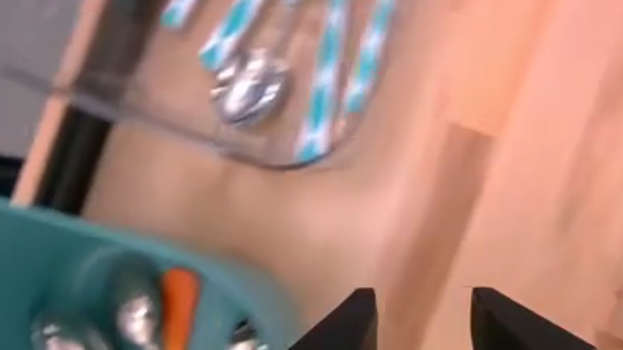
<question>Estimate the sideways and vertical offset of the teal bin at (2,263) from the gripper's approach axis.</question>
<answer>0.204 m left and 0.052 m down</answer>
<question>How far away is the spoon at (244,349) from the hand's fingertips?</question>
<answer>around 0.211 m</answer>
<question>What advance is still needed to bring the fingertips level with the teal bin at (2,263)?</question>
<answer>around 0.139 m</answer>
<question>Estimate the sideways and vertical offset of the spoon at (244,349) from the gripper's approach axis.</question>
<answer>0.088 m left and 0.113 m down</answer>
